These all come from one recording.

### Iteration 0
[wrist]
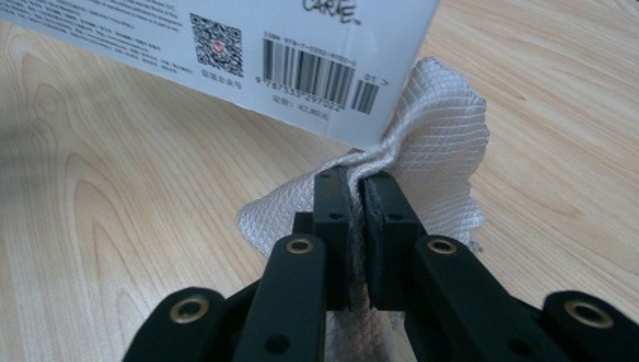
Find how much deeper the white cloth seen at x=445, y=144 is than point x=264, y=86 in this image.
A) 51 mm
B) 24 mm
B)
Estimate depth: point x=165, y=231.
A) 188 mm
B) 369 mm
A)
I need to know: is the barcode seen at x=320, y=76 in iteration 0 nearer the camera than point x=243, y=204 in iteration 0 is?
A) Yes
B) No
A)

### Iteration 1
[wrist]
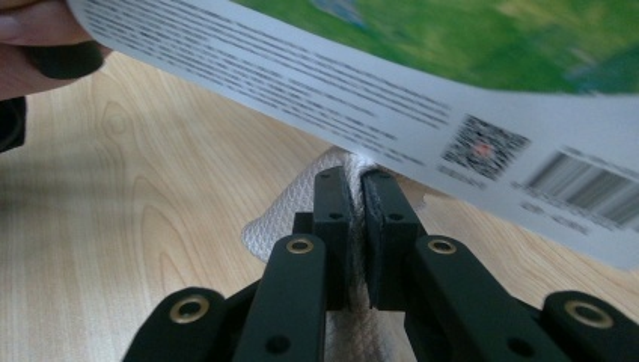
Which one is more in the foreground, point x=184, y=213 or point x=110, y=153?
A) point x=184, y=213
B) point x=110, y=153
A)
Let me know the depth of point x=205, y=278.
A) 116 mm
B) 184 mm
B)
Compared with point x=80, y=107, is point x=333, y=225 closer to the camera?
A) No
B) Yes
B)
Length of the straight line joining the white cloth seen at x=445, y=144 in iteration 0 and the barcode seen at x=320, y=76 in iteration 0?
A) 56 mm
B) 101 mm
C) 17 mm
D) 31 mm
A)
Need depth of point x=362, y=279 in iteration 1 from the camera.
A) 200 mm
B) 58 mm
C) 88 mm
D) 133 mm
C)
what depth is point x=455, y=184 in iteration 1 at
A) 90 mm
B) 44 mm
A)
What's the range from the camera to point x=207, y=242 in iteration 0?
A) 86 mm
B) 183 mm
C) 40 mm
B)
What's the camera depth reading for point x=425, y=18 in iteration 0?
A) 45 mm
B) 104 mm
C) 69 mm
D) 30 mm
C)
